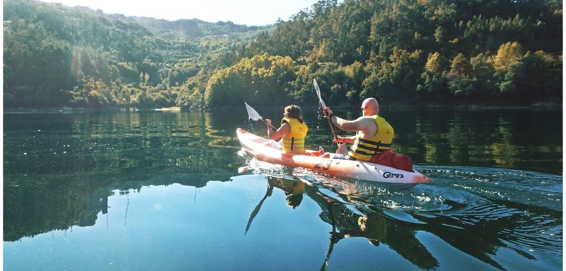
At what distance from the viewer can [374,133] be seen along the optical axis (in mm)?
8352

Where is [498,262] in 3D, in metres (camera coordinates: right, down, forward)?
(2.23, 1.32, 4.30)

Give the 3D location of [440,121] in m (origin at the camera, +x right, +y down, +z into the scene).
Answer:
(10.49, -0.96, 27.69)

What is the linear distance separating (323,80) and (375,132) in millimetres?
66327

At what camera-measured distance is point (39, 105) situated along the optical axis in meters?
79.1

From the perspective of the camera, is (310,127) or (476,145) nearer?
(476,145)

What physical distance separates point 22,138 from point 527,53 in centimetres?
5932

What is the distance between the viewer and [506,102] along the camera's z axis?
5444 cm

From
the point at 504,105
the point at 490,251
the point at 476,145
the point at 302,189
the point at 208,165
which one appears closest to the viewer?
the point at 490,251

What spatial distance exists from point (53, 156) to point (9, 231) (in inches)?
314

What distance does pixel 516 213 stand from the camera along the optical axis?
19.2 ft

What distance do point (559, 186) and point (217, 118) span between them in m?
35.9

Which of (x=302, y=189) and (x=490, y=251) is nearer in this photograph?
(x=490, y=251)

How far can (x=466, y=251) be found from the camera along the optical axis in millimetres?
4641

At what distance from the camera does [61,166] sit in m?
10.9

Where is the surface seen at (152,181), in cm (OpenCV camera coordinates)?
(-277, 99, 883)

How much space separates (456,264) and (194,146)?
1216cm

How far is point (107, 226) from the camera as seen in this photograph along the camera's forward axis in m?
5.77

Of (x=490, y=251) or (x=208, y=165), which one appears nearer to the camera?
(x=490, y=251)

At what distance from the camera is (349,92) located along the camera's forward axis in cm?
6844

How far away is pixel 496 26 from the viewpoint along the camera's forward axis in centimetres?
6825

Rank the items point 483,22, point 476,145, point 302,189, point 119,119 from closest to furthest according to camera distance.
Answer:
point 302,189
point 476,145
point 119,119
point 483,22

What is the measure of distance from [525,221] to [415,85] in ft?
204
